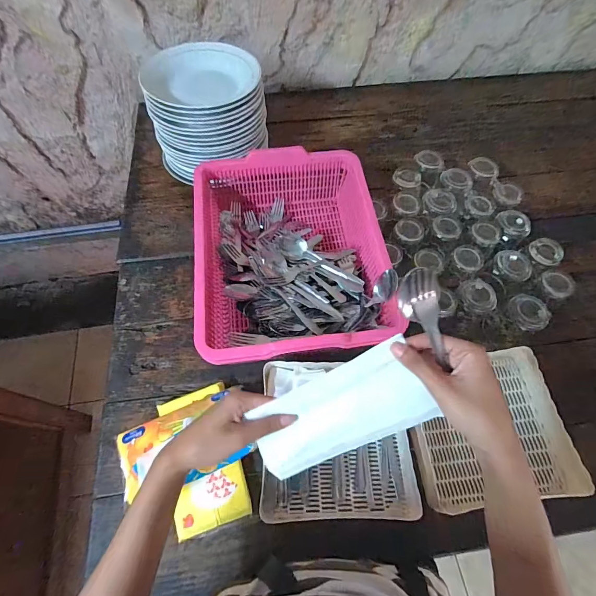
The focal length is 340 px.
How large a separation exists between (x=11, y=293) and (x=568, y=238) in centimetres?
186.4

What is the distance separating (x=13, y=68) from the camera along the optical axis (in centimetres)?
84.9

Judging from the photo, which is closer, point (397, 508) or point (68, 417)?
point (397, 508)

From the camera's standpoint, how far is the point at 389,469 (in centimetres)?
51.1

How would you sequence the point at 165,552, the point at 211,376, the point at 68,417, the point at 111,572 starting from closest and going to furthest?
the point at 111,572
the point at 165,552
the point at 211,376
the point at 68,417

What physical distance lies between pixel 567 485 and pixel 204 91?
90.9 cm

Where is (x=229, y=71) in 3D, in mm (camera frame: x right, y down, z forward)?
(-133, -443, 673)

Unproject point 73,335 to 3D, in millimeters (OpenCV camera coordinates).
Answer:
(-877, 148, 1349)

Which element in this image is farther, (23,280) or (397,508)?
(23,280)

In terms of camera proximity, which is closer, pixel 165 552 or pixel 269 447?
pixel 269 447

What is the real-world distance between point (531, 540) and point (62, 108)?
1.29m

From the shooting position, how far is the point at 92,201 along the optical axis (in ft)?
4.10

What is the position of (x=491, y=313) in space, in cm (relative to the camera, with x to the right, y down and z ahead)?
(34.7, 2.8, 61.7)

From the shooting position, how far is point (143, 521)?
0.30 metres

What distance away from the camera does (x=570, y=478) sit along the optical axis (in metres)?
0.49

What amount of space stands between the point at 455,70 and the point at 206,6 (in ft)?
2.30

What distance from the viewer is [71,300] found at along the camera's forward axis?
58.42 inches

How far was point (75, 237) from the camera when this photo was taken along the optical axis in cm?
135.6

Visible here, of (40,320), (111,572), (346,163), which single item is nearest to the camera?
(111,572)

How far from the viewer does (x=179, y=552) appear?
46.4 centimetres

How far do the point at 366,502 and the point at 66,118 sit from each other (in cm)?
120.9

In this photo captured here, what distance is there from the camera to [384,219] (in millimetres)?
637

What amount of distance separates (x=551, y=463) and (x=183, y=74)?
0.92 m
